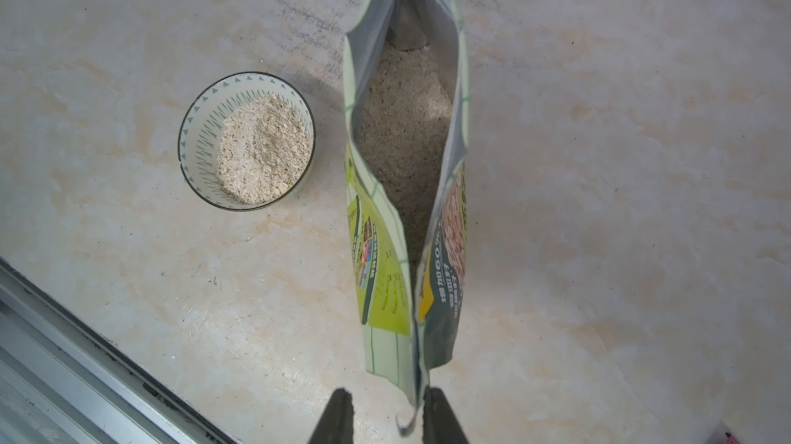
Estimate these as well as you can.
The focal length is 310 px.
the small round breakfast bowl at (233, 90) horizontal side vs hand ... left
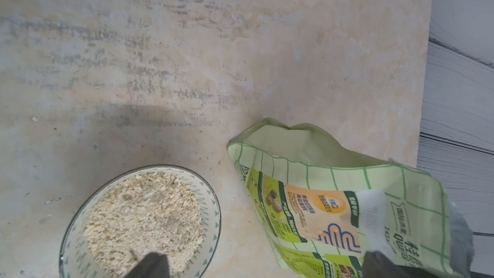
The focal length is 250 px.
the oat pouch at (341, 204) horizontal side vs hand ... right
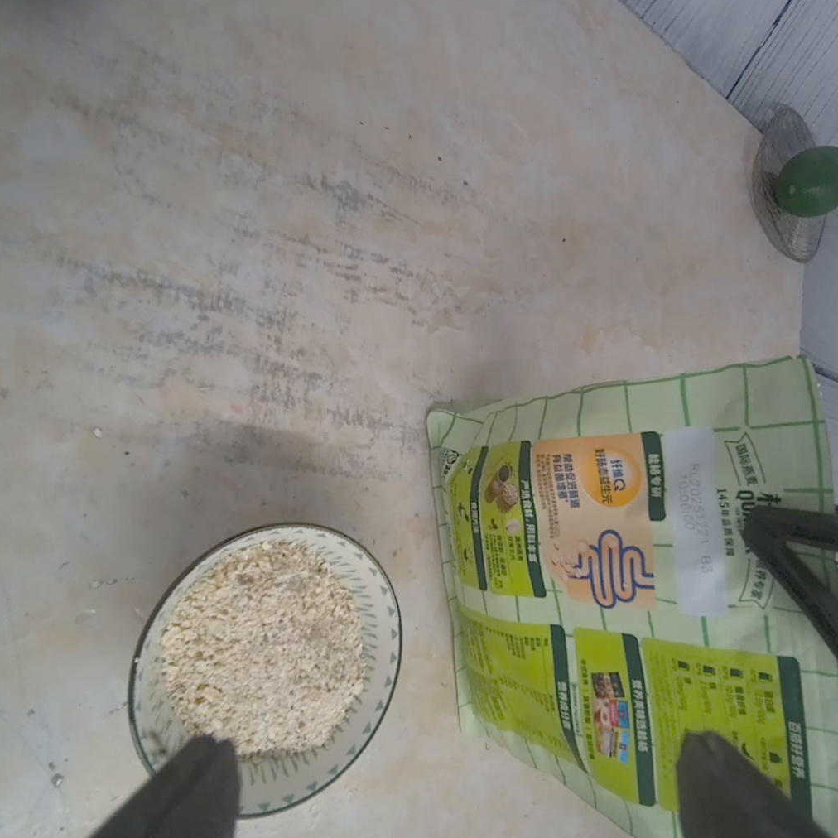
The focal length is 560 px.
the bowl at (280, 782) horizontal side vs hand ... left
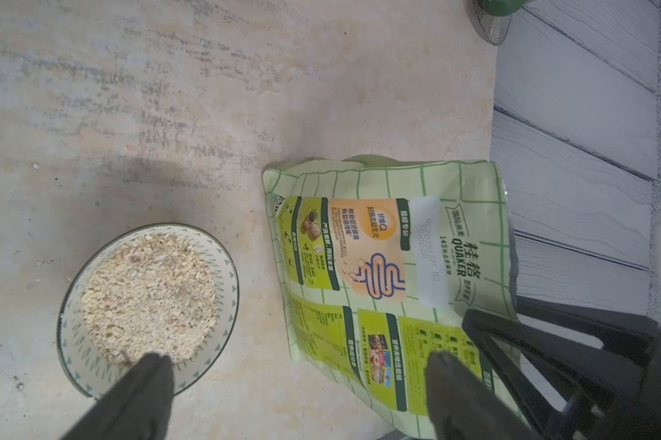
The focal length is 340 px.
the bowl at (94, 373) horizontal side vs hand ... left
